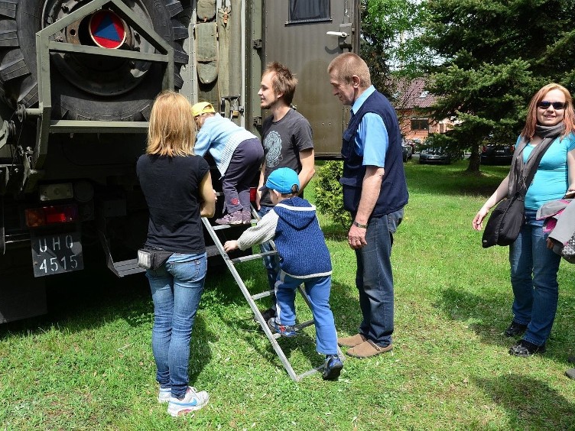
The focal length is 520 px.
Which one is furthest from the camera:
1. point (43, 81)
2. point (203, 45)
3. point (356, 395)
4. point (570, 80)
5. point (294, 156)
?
point (570, 80)

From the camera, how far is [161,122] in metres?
2.83

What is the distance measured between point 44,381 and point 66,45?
217cm

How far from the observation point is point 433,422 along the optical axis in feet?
10.1

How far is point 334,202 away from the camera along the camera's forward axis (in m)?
8.06

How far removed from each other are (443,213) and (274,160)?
24.3 feet

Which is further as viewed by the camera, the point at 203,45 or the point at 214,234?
the point at 203,45

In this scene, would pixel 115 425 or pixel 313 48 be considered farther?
pixel 313 48

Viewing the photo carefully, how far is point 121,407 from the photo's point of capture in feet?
10.4

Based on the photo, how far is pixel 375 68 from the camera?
961 inches

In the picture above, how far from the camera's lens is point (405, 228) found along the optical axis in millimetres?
8967

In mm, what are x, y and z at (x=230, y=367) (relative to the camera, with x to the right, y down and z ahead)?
(-404, 1081, 3668)

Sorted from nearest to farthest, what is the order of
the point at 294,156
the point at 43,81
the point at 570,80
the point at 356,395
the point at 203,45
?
the point at 43,81 → the point at 356,395 → the point at 294,156 → the point at 203,45 → the point at 570,80

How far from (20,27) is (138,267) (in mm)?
1753

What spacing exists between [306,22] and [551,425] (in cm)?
412

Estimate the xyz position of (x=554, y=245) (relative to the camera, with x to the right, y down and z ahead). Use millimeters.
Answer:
(1537, 174, 2999)

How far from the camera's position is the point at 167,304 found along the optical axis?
306 centimetres

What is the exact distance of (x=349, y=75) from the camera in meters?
3.64

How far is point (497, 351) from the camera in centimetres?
404

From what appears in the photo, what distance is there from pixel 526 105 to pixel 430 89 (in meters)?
2.53

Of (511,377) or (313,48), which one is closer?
(511,377)

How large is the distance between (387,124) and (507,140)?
11.0 metres

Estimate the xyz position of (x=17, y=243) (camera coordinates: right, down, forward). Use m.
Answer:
(-1.90, 0.20, 3.64)
